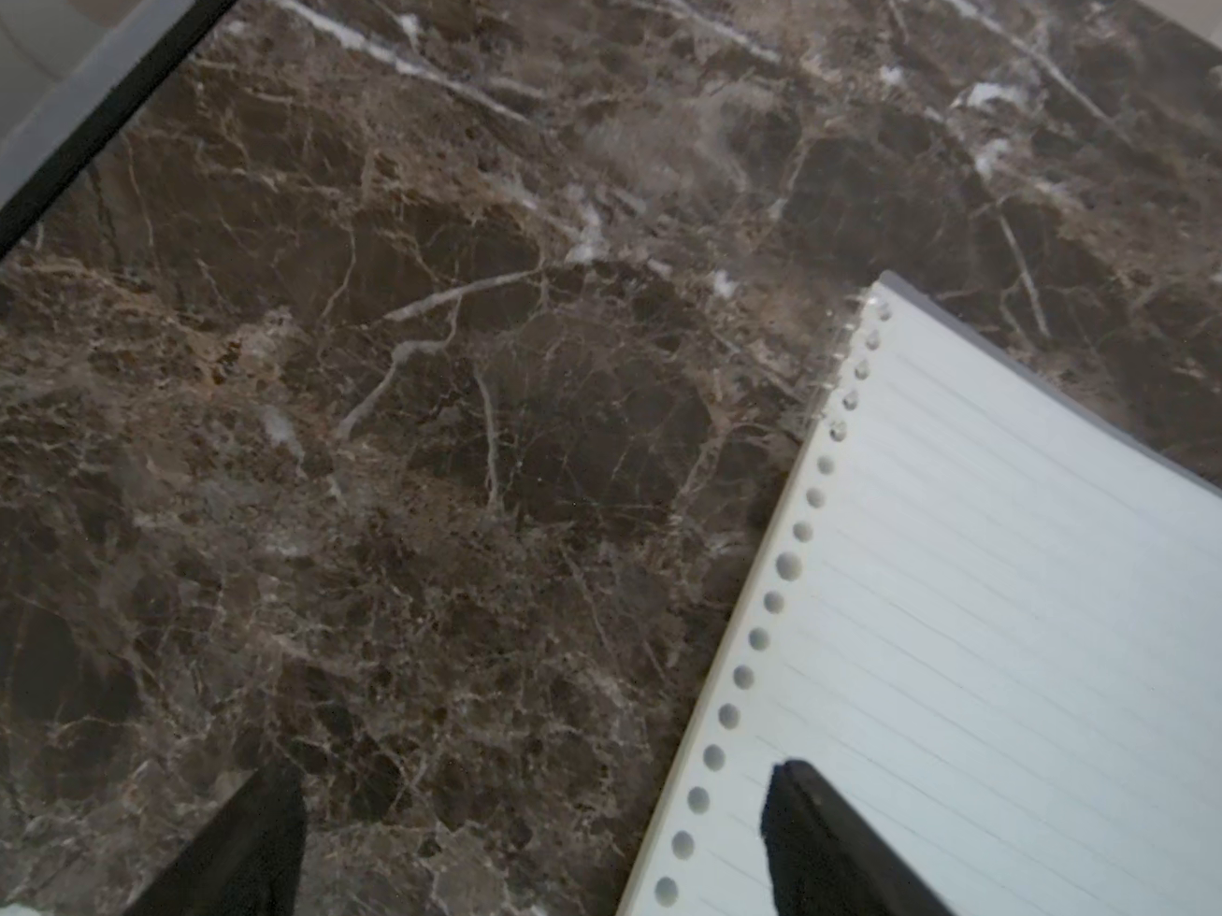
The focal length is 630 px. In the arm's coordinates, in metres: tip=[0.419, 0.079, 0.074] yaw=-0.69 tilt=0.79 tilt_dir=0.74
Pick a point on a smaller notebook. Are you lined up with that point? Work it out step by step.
Smaller notebook: at (1095, 687)
Where the gripper would land if lowered straight down: (496, 747)
Offset right in the picture ~ 0.162 m
Offset up in the picture ~ 0.012 m
Picture right, in the arm's axes = (cos(yaw), sin(yaw)) = (cos(-0.69), sin(-0.69)) = (0.771, -0.637)
Picture up, in the arm's axes = (-sin(yaw), cos(yaw)) = (0.637, 0.771)
Move = offset right * picture right + offset up * picture up = 0.162 * (0.771, -0.637) + 0.012 * (0.637, 0.771) = (0.133, -0.094) m
Target = tip + move = (0.419, 0.079) + (0.133, -0.094) = (0.552, -0.015) m
Length of the move = sqrt(0.133**2 + (-0.094)**2) = 0.163 m
Lined up (within 0.02 m)? 0.163 >= 0.02, so no
